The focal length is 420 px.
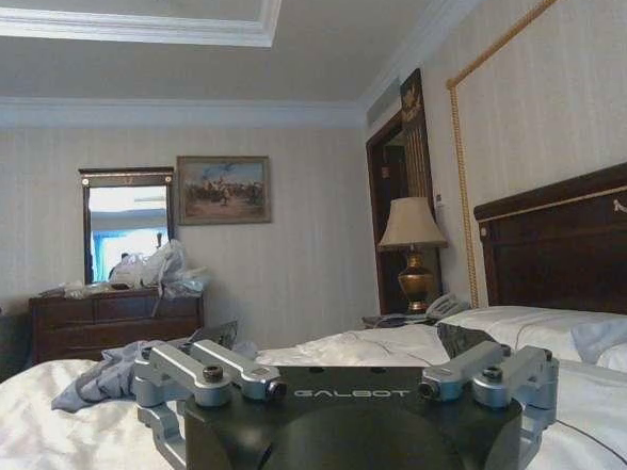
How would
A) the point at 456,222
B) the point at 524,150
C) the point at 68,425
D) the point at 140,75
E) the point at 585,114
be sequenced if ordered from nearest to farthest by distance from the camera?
the point at 68,425, the point at 585,114, the point at 524,150, the point at 456,222, the point at 140,75

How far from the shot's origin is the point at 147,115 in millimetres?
3652

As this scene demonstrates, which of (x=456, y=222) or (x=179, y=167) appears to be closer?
(x=456, y=222)

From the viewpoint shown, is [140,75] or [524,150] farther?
[140,75]

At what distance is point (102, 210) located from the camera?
3.457 metres

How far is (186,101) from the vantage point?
369.7 centimetres

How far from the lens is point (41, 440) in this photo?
0.809 metres

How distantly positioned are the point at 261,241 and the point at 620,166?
280.3 centimetres

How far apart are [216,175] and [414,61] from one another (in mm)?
1890

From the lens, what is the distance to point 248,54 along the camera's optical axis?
3011 mm

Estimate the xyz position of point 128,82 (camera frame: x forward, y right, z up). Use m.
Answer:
(3.262, -1.451, 1.197)

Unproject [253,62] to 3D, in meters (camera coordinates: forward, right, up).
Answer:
(3.119, -0.451, 1.295)

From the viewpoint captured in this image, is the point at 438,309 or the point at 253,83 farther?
the point at 253,83

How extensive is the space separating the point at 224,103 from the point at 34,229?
189.8cm

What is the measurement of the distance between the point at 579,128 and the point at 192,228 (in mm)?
2933

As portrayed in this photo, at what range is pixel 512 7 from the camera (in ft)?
6.476

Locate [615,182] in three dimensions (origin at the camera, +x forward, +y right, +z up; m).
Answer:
(1.428, 1.051, 0.182)

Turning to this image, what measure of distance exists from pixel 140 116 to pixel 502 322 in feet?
10.968

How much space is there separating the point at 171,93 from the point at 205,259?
1440 mm

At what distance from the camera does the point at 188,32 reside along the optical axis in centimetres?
275.5

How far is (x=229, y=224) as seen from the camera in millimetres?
3709

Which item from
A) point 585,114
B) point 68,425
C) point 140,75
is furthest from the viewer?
point 140,75

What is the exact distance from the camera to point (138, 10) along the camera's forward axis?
8.472 feet
